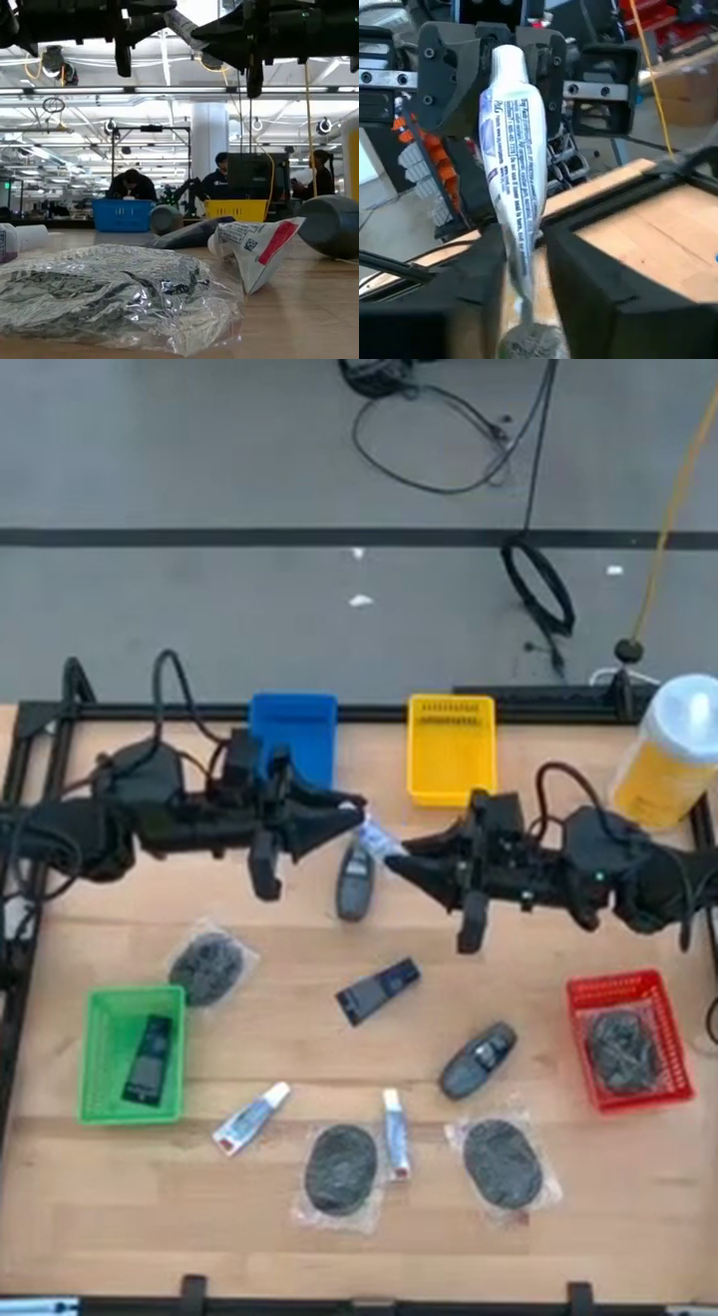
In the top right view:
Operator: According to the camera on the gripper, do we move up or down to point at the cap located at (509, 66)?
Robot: up
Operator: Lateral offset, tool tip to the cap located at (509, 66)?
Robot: left: 0.5 cm
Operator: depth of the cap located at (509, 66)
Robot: 11.3 cm
